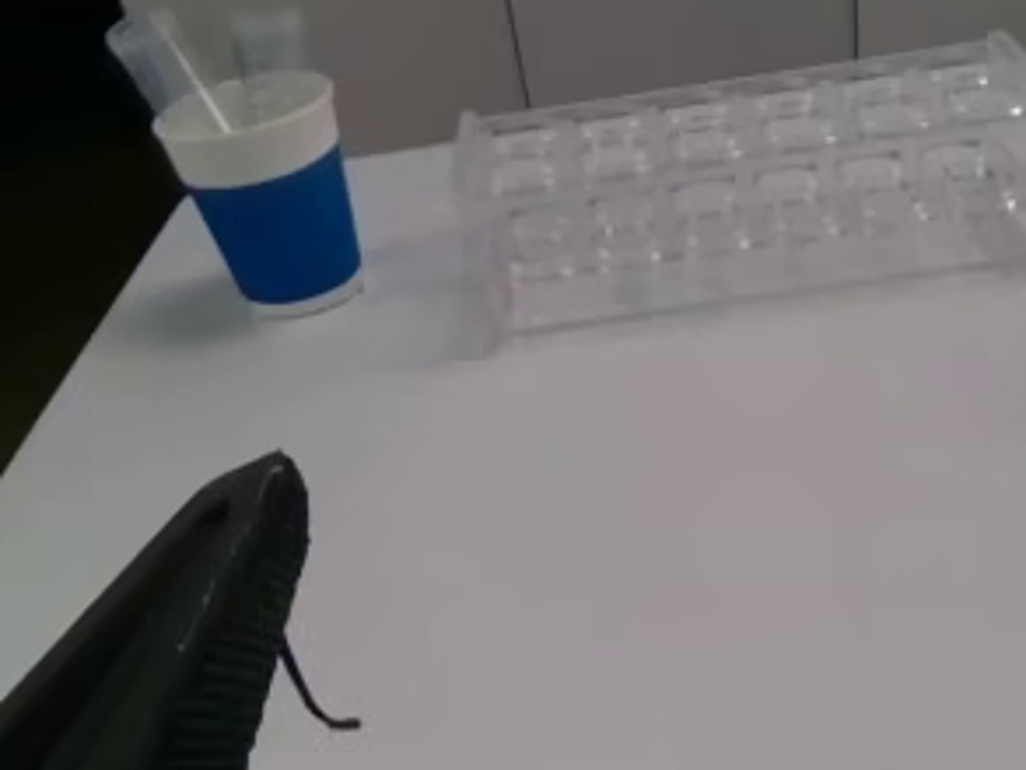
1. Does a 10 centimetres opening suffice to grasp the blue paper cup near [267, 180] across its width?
yes
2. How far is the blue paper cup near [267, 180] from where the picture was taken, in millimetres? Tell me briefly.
The camera is separated from the blue paper cup near [267, 180] by 480 millimetres.
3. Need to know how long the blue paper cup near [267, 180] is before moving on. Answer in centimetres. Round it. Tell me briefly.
The length of the blue paper cup near [267, 180] is about 10 centimetres.
